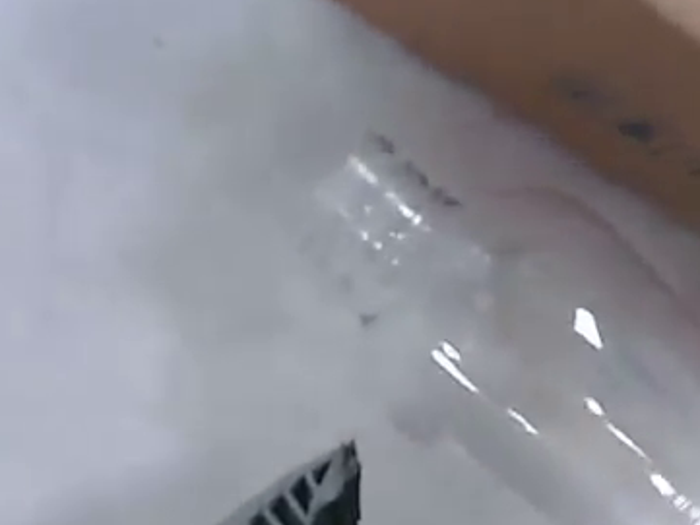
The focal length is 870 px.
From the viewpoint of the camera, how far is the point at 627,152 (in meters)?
0.138

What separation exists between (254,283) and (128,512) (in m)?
0.039

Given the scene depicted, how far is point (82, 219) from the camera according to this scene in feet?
0.437

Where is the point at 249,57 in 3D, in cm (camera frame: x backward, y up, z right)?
(-14.0, 3.1, -1.5)

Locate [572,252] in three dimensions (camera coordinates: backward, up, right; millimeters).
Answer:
(-149, 2, 39)

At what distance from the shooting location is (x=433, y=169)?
0.145m

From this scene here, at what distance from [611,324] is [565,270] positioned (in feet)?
0.043

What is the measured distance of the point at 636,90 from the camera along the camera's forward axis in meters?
0.118

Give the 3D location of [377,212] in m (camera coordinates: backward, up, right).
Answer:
(-0.143, 0.008, 0.004)

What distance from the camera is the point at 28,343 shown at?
0.428 feet

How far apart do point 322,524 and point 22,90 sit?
7.5 centimetres

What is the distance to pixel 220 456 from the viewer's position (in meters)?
0.135

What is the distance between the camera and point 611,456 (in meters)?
0.148

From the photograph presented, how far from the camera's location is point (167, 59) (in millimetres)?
137

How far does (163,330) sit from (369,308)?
0.105ft

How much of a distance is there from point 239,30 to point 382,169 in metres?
0.030

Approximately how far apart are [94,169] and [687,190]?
3.63 inches

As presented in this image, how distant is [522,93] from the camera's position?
0.137 metres
